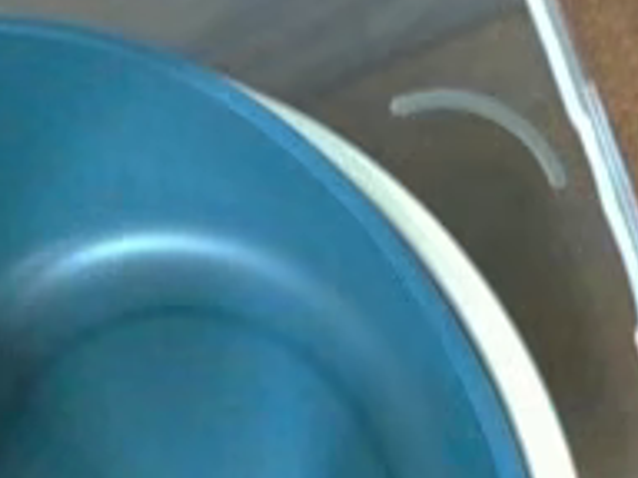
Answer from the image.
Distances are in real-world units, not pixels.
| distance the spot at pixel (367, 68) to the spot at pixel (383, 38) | 0.7 cm |
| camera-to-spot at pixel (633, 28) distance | 20.5 cm |
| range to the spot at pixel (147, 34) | 24.8 cm |
